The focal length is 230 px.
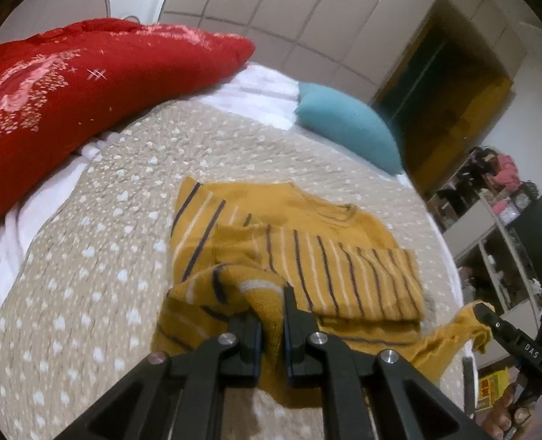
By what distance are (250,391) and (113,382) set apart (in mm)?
140

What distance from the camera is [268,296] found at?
9.9cm

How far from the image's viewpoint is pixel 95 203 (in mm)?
241

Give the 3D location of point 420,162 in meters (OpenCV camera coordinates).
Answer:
(1.968, -0.786, 2.482)

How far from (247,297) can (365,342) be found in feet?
0.810

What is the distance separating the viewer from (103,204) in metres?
0.247

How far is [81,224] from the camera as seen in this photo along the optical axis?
0.217 metres

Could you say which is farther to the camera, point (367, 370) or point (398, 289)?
point (398, 289)

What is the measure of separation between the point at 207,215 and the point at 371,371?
241mm

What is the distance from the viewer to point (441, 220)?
6.224 ft

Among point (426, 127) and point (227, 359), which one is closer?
point (227, 359)

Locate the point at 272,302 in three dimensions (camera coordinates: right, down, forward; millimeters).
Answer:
(1, 36, 97)

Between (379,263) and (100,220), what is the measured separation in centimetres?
41.7

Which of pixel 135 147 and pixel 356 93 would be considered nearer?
pixel 135 147

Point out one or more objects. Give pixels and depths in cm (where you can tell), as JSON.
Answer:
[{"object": "bed", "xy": [71, 282]}, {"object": "yellow striped sweater", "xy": [312, 267], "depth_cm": 28.5}]

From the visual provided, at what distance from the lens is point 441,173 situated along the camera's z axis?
2.100 meters

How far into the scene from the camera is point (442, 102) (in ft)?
7.057

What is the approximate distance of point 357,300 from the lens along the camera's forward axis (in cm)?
27.6
